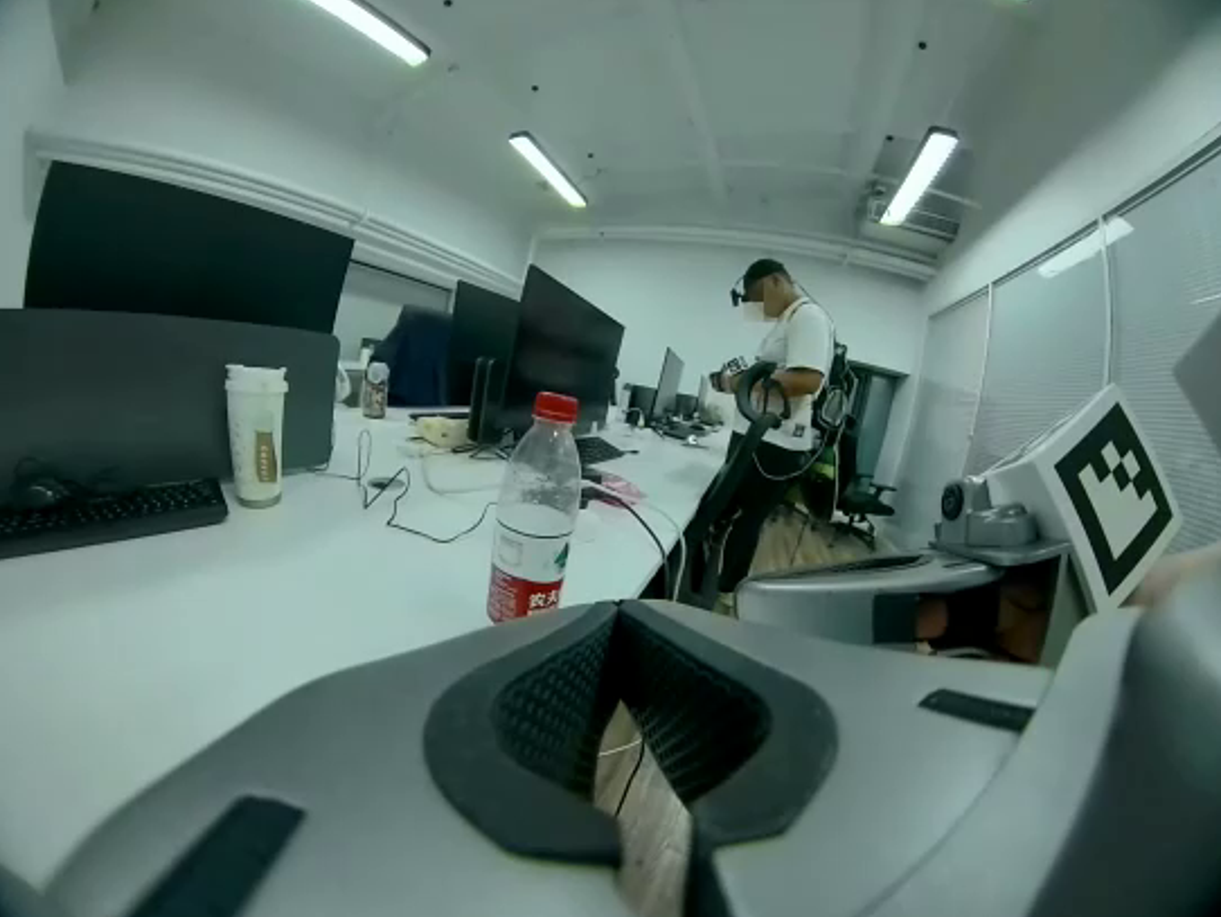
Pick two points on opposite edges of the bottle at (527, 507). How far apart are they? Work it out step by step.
Actual span ~ 5.8 cm
Endpoints: (499, 503), (574, 516)
Span in the image = sqrt((574 - 499)**2 + (516 - 503)**2) = 76 px
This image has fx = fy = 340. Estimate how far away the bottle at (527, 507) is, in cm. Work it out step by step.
Depth = focal length * actual span / span in the image = 340 * 5.8 / 76 = 25.9 cm
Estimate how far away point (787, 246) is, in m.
3.017
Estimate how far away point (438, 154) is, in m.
2.497
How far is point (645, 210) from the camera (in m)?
3.566
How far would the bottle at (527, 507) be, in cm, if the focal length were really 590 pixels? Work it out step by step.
Depth = focal length * actual span / span in the image = 590 * 5.8 / 76 = 45.0 cm
